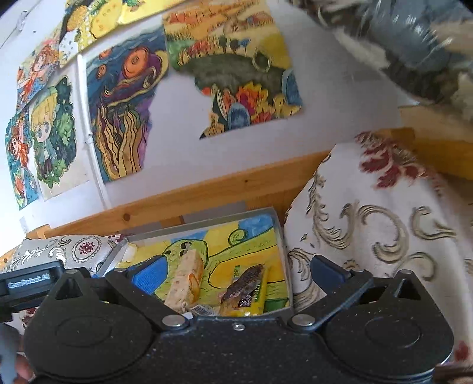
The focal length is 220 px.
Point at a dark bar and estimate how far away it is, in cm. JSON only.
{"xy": [245, 284], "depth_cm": 27.0}
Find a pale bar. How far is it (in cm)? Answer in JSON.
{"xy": [186, 281], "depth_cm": 28.5}
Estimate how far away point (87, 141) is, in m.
0.485
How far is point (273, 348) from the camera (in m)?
0.046
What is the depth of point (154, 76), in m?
0.440
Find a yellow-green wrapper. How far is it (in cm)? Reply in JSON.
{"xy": [256, 300], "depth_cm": 24.7}
